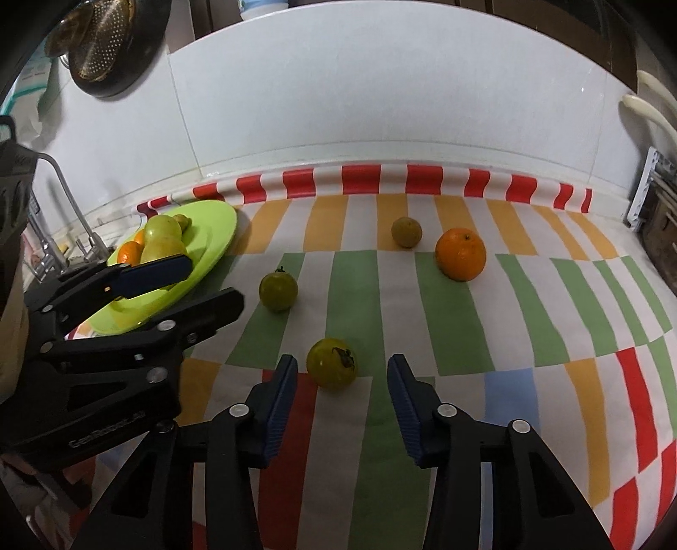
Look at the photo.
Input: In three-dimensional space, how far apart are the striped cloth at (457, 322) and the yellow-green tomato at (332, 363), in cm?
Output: 9.3
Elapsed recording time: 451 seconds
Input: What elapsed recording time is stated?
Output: The stated elapsed recording time is 451 seconds.
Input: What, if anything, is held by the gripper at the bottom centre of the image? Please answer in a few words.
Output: Nothing; its jaws are open.
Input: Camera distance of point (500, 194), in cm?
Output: 27.1
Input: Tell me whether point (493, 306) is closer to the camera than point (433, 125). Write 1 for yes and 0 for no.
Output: 1
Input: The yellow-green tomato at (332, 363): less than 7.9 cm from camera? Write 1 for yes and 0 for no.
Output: 0
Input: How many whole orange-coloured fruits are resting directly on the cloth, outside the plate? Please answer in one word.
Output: One
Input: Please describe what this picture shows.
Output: The picture shows black robotic grippers above a colourful striped cloth with several round fruits on it, beside a green plate holding more produce, in front of a white tiled wall.
